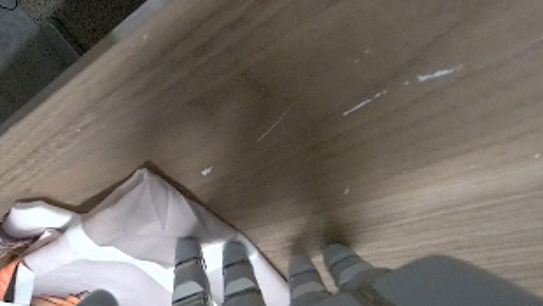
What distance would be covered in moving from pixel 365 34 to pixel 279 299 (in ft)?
0.415

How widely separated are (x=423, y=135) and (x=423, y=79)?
0.022 m

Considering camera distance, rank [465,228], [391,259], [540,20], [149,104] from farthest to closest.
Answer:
[391,259] > [465,228] > [149,104] > [540,20]

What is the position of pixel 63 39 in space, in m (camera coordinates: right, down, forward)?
(-0.658, -0.336, 1.184)

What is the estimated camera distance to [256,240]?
8.12 inches

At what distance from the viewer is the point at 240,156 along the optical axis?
17.6cm

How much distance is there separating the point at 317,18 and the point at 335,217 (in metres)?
0.092

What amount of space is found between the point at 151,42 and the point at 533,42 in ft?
0.379

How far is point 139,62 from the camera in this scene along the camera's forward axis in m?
0.148

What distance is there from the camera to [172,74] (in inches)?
5.93

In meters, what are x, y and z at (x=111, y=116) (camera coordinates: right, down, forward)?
(-0.072, -0.016, 0.167)

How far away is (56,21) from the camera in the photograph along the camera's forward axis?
117.7 centimetres

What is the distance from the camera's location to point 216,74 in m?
0.150

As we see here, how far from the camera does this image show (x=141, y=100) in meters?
0.160

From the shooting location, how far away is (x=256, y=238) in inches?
8.11

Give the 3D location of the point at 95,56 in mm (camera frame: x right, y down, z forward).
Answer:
(-71, -36, 152)

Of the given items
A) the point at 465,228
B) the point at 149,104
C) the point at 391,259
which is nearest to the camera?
the point at 149,104

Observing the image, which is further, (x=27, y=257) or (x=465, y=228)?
(x=27, y=257)

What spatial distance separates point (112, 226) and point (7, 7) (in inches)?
48.50

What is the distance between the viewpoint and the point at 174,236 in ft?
0.602

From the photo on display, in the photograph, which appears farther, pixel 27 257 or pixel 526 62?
pixel 27 257

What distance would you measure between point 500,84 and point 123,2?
117.1 centimetres

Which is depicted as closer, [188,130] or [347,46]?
[347,46]
